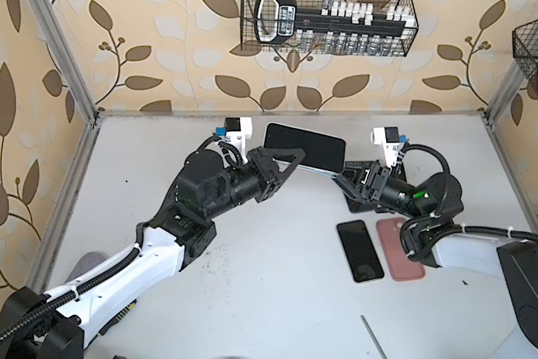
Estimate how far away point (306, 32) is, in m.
0.875
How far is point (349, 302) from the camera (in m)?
0.895
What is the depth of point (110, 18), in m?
1.031
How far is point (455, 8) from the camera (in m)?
1.004
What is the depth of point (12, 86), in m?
0.916
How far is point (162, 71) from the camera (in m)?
1.147
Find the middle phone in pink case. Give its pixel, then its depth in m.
(363, 263), 0.933 m
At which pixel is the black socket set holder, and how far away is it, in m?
(277, 20), 0.852 m
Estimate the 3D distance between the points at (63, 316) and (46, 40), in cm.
82.8
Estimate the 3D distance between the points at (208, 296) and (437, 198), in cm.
51.5
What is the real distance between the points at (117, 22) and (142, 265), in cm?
73.1
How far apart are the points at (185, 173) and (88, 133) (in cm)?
78.5
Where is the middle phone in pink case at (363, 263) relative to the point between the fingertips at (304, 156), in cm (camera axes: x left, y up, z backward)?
-14.9, -23.7, -20.3
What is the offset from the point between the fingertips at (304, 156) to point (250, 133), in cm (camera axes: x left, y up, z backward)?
9.4, 3.9, 1.1
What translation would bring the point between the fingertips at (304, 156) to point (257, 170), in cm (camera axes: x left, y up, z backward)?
8.0, -2.3, 6.7
